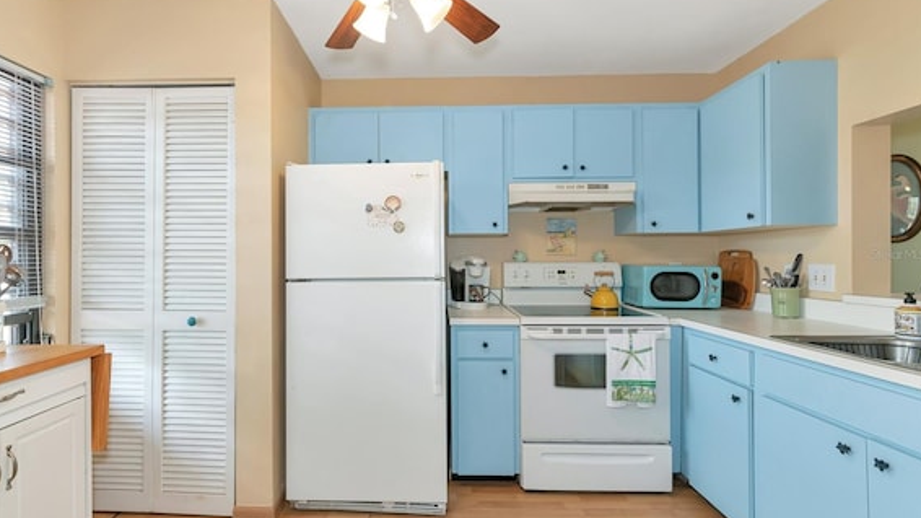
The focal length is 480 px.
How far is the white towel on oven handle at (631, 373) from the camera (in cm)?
249.2
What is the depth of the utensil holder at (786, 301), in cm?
245.1
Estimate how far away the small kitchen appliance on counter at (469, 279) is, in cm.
310.2
